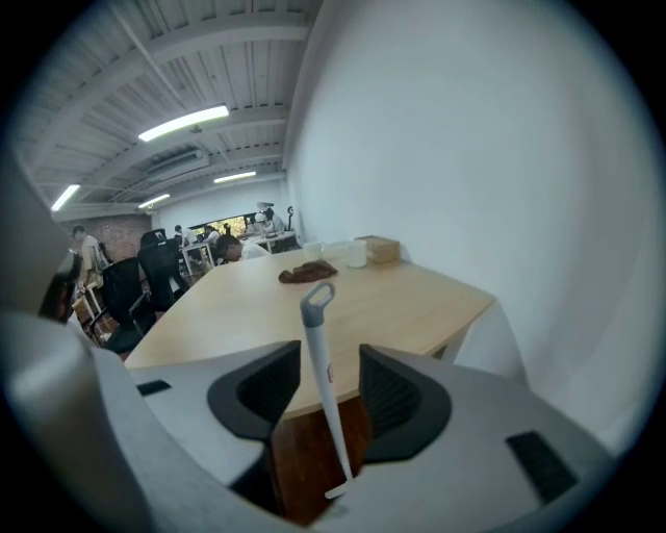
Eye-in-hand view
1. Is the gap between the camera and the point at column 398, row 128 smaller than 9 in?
No.
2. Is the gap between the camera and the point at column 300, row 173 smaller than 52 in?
No.
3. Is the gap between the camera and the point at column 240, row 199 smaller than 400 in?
Yes.
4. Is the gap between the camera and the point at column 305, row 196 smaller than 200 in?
Yes.
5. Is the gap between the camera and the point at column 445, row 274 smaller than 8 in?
No.
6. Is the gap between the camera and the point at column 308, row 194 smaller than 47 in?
No.
